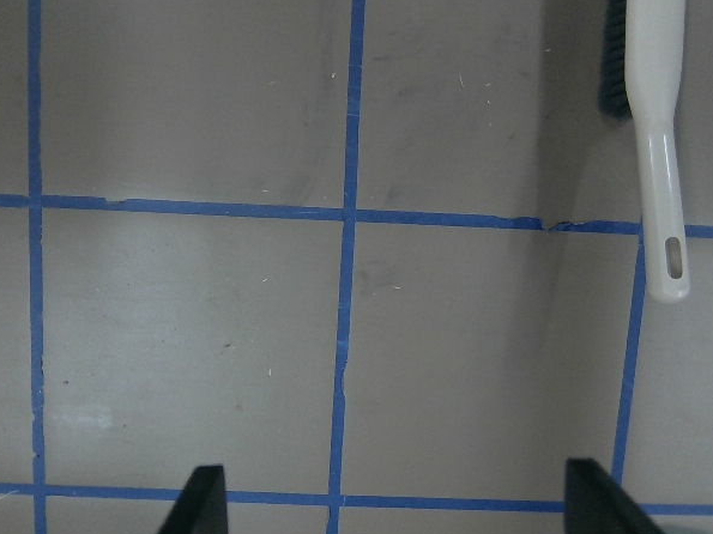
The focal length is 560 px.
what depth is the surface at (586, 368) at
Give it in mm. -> The surface at (586, 368) sits about 459 mm away.
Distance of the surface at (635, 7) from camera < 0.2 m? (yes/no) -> no
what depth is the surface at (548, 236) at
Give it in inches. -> That's 17.5 in.
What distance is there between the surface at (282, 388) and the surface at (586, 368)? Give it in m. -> Somewhere around 0.250 m.
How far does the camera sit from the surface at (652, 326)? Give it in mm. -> That's 457 mm.
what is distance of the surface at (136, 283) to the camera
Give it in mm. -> I'd say 437 mm.
